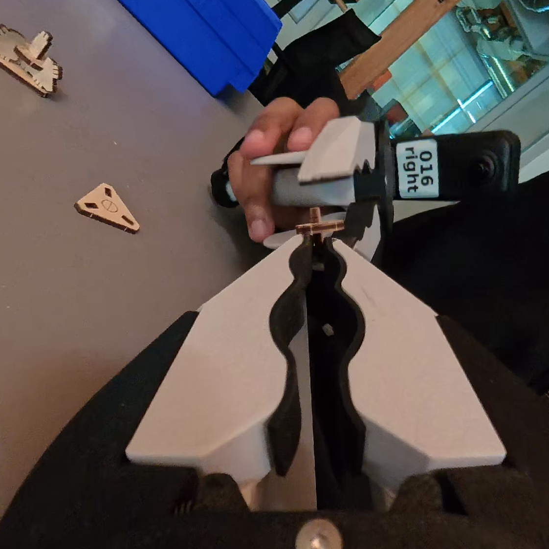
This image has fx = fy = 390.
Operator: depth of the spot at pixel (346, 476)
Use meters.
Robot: Roughly 0.214 m.
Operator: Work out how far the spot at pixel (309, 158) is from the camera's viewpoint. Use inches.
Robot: Roughly 6.1 in.
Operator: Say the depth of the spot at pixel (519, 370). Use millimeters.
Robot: Roughly 232 mm.
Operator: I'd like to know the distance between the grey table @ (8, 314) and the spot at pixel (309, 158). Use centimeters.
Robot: Roughly 11.5 cm.
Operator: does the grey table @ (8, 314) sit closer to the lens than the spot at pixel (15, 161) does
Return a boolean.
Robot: True
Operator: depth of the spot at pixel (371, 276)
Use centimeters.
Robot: Roughly 10.6 cm.
